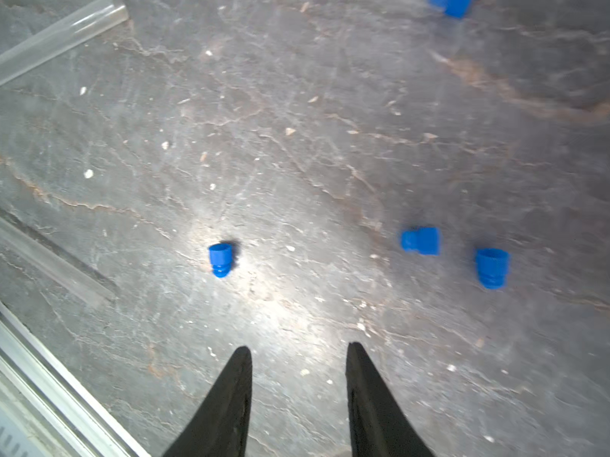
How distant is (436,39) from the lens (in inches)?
6.12

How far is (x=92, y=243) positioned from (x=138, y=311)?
6.6 cm

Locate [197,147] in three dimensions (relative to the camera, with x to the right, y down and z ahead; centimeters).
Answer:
(-7.9, -5.6, 18.4)

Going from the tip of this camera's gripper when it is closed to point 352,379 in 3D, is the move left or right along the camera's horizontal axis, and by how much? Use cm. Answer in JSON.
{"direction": "right", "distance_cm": 1.9}

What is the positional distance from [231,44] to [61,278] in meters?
0.229

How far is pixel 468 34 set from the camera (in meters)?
0.153

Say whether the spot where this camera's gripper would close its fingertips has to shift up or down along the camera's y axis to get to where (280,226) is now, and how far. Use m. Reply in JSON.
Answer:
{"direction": "up", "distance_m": 0.050}

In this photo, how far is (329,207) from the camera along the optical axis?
0.580ft

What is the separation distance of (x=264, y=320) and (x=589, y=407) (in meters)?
0.217

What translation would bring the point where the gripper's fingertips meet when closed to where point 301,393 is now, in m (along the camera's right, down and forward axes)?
(0.000, 0.069, 0.102)

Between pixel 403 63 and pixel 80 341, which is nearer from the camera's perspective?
pixel 403 63

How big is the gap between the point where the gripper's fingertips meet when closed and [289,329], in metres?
0.099

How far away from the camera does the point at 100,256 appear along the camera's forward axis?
207 millimetres

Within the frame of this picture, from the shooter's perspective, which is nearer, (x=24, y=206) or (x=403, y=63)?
(x=403, y=63)

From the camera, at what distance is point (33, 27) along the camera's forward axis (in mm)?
188

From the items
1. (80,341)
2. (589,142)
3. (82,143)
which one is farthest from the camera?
(80,341)

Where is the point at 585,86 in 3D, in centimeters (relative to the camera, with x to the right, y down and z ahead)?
(15.9, -7.5, 15.0)

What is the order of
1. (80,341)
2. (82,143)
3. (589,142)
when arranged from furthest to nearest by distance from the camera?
(80,341), (82,143), (589,142)

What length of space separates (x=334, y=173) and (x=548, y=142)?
12.6 cm

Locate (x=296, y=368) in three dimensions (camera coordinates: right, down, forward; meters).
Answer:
(-0.007, 0.099, 0.196)

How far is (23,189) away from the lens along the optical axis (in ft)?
0.686

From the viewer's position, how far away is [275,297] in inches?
7.51

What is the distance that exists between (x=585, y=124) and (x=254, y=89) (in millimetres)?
200

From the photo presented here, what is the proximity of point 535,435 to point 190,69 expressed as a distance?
13.06 inches

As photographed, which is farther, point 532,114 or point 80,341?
point 80,341

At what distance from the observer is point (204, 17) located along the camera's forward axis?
171 mm

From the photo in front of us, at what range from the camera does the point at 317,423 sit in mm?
200
